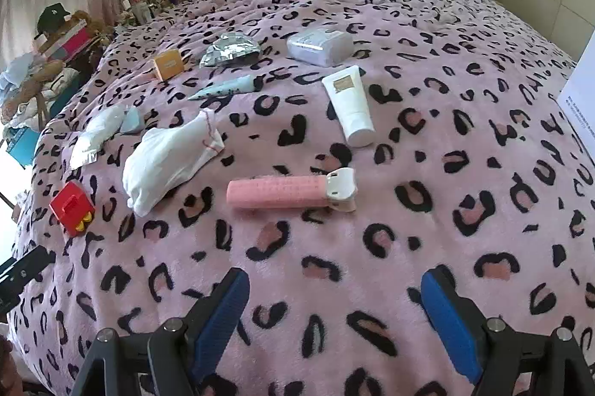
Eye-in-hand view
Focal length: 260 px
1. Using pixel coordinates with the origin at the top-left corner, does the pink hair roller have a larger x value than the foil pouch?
Yes.
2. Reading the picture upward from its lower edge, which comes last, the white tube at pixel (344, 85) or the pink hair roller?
The white tube.
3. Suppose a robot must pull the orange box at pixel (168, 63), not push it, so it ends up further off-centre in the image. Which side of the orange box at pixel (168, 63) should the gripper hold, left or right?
Left.
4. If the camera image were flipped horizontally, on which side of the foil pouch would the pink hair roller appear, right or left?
Left.
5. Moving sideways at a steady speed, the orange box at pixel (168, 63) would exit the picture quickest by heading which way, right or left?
Left.
